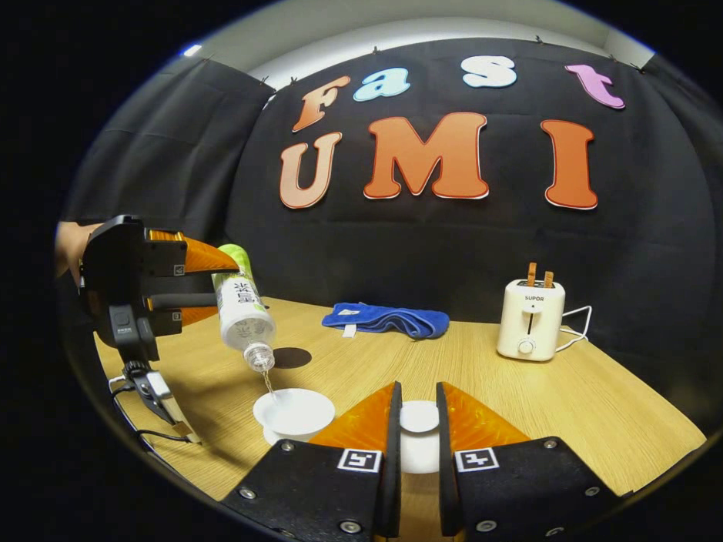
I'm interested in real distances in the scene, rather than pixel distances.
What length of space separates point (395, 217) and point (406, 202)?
0.188ft

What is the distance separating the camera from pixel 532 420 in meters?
0.191

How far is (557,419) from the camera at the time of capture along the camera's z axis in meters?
0.173

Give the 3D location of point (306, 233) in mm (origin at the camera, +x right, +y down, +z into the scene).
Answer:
(-195, -145, 835)

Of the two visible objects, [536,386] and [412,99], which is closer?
[536,386]

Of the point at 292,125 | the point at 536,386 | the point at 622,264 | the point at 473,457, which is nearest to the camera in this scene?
the point at 473,457

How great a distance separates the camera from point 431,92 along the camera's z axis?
0.545 metres

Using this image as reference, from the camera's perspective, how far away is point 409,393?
0.315 metres

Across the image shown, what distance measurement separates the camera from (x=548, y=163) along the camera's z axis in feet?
1.361

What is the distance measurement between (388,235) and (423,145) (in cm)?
31.2

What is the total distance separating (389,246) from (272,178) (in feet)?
1.987

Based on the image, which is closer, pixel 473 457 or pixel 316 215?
pixel 473 457

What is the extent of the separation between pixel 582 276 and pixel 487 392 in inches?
16.67

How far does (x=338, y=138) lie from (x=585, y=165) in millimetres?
747

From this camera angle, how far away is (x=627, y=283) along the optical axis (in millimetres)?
334

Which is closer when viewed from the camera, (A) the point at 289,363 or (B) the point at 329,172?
(A) the point at 289,363

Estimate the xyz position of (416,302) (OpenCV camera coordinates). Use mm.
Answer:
(156, 101, 679)

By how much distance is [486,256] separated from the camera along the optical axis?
55.7cm

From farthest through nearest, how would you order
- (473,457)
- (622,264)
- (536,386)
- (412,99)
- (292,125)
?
(292,125) > (412,99) > (622,264) > (536,386) > (473,457)

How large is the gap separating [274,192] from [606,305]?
117.4 centimetres

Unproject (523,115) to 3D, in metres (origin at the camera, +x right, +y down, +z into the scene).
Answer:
(0.393, -0.484, 0.417)

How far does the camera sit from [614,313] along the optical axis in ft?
1.185

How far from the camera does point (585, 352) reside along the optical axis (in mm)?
324
